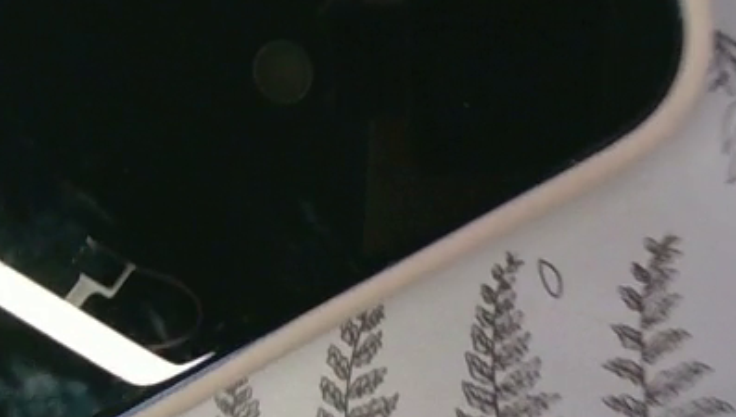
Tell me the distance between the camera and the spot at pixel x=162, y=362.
4.0 inches.
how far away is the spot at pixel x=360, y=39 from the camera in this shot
3.7 inches.
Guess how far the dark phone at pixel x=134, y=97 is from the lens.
3.8 inches.
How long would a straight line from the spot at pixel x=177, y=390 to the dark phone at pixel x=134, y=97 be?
1.4 inches.
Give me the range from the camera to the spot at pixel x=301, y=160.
3.8 inches.
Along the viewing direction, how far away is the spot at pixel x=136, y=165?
3.8 inches.
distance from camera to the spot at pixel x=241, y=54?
3.7 inches.
